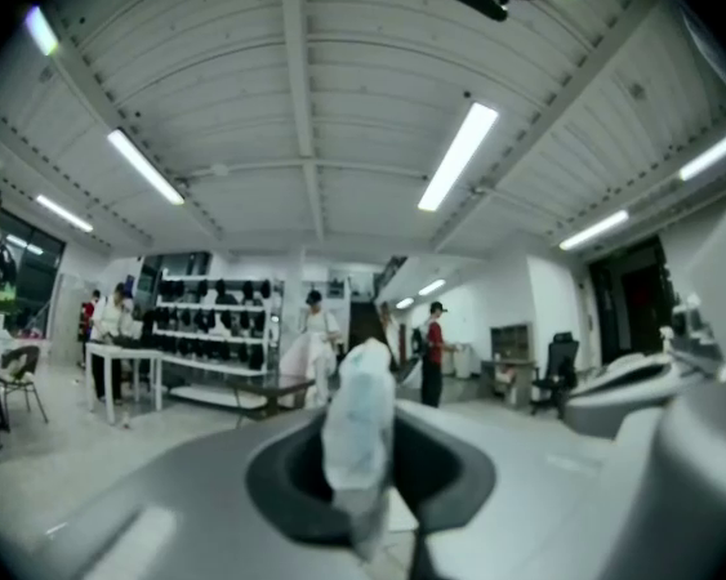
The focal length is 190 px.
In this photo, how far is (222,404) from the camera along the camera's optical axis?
6.385 ft

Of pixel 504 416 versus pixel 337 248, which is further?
pixel 337 248

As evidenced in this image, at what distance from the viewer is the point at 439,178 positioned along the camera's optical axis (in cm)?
157.8

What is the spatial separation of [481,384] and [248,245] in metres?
4.797

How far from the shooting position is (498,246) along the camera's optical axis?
3.206 meters

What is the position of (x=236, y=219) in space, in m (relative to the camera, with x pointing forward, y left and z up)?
(2.743, 2.026, 1.168)

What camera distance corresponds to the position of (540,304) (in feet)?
7.778

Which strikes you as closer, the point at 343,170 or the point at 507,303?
the point at 343,170

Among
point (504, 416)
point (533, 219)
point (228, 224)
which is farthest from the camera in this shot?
point (228, 224)

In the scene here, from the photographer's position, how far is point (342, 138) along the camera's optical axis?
160.6 cm

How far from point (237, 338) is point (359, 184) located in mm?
2425

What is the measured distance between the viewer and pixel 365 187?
2.252 metres

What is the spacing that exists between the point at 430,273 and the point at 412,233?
6.354ft

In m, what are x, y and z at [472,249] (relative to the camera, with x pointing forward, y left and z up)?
(3.481, -2.134, 0.823)

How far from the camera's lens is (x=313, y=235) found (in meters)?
3.171

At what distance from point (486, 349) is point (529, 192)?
9.209ft

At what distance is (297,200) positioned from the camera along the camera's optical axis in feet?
8.067

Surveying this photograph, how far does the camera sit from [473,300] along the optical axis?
3.873 metres

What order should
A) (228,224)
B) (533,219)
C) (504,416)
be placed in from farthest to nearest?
(228,224) → (533,219) → (504,416)

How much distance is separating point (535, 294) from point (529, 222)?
114.9cm

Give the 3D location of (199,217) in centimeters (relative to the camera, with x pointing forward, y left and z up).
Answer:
(233.1, 244.1, 114.4)

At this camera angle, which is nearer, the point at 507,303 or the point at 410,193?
the point at 410,193

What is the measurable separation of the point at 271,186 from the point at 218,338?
2048mm
